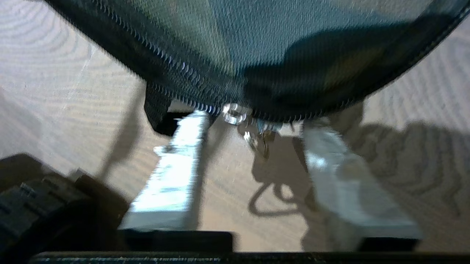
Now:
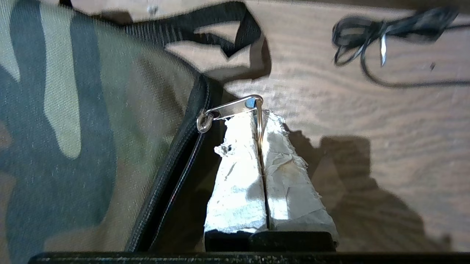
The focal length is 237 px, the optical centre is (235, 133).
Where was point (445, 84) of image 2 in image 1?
out of view
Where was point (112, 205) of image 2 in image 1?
out of view
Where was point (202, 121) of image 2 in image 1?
moved
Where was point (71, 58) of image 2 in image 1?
out of view
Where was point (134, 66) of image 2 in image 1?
out of view
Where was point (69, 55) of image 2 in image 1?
out of view
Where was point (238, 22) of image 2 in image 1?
out of view
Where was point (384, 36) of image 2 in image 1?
out of view
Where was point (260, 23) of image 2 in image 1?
out of view
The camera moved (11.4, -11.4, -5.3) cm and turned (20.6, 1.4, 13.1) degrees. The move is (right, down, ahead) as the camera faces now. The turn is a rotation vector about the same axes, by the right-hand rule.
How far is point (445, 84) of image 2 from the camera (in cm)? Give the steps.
Same point in image 1: out of view, so can't triangulate
Depth by eye: about 25.3 cm
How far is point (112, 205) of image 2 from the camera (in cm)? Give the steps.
Same point in image 1: out of view, so can't triangulate
Depth by eye: about 13.2 cm
